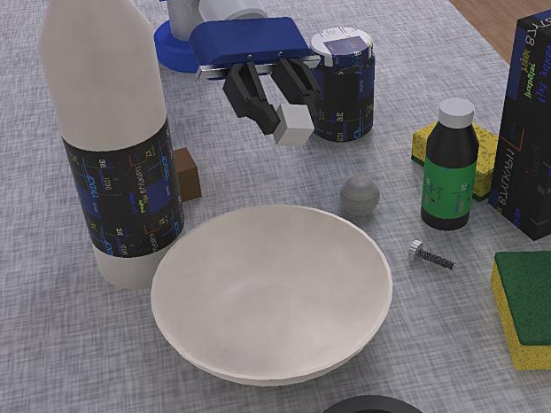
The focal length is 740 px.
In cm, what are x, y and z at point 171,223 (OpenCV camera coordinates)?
(-9.2, 1.5, 65.6)

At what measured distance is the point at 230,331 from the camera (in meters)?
0.629

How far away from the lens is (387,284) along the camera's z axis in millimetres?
601

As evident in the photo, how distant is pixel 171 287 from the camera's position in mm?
632

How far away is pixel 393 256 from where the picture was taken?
27.34 inches

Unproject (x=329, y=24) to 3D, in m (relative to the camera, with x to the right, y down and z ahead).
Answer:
(0.077, -0.263, 1.071)

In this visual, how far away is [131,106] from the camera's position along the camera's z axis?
565 millimetres

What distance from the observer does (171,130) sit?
2.884ft

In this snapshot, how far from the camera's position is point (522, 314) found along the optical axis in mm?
586

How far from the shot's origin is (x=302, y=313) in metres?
0.641

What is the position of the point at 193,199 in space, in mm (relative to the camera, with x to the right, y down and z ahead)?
(-86, -7, 776)

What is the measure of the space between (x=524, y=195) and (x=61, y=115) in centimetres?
41.7

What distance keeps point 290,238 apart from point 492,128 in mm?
309

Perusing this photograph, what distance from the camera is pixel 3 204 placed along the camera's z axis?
0.788m
